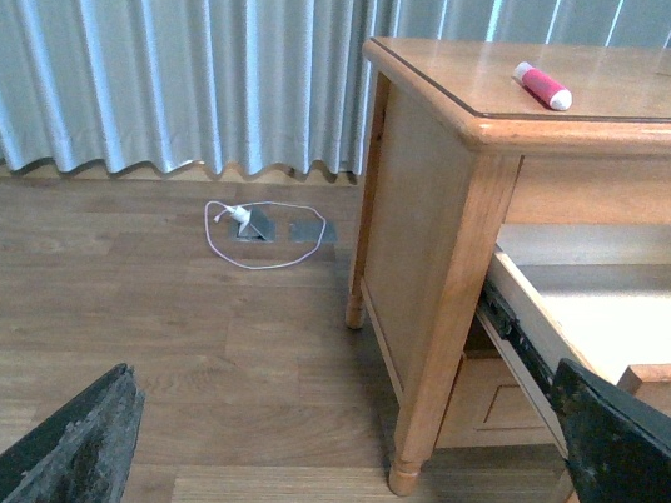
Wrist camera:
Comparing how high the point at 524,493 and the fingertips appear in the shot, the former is lower.
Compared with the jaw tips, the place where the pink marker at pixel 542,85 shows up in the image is higher.
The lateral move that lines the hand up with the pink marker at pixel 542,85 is 20cm right.
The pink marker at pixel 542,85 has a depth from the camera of 41cm.
